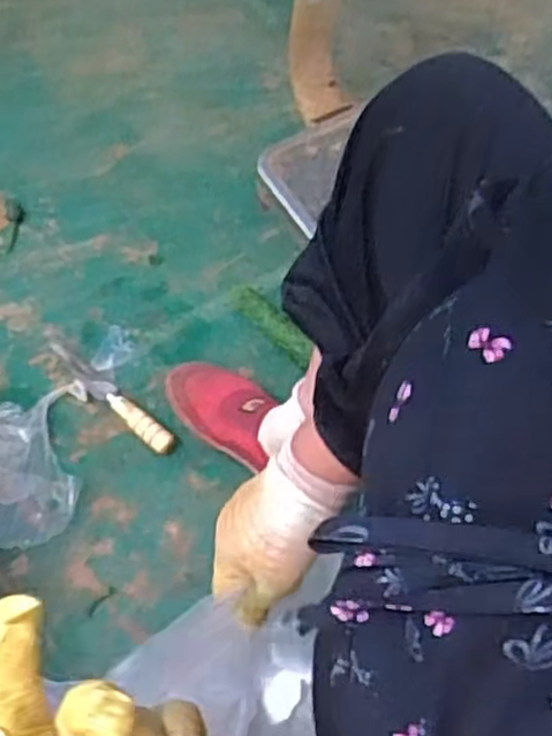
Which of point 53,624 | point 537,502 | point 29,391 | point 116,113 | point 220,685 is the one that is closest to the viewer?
point 537,502

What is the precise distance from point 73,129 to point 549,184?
0.976 meters

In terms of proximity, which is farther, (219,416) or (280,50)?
(280,50)

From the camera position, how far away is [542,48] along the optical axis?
1319 millimetres

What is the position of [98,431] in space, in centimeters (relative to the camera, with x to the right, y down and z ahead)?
(-20.1, 7.4, 92.4)

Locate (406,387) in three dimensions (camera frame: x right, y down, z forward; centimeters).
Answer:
(4.8, 0.9, 31.9)

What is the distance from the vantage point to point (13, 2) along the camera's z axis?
4.101ft

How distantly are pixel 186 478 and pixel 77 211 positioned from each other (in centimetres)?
39.3

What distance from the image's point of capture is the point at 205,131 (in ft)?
3.869

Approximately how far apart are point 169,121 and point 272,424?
0.527 m

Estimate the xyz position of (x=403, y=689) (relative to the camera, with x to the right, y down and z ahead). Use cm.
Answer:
(4.1, 10.5, 26.4)

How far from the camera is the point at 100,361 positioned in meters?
0.968

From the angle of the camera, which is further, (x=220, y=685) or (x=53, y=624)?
(x=53, y=624)

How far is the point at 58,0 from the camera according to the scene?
4.125 feet

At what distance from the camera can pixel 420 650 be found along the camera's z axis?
0.873 feet

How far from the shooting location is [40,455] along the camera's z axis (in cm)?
89.6

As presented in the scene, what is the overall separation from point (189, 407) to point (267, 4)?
72.7cm

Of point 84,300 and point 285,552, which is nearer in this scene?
point 285,552

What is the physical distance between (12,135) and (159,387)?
44.1 cm

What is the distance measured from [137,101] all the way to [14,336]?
40.2 cm

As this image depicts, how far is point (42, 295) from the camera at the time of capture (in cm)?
101.3

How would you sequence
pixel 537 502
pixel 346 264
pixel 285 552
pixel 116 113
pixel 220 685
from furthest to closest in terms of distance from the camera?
pixel 116 113 → pixel 346 264 → pixel 285 552 → pixel 220 685 → pixel 537 502

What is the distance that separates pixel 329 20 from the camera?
1068 millimetres
